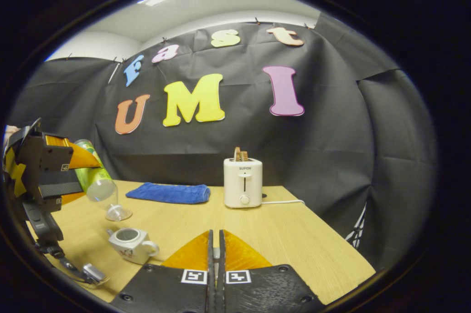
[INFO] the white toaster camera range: 17.0 in
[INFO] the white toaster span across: 4.7 in
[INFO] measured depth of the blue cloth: 21.7 in
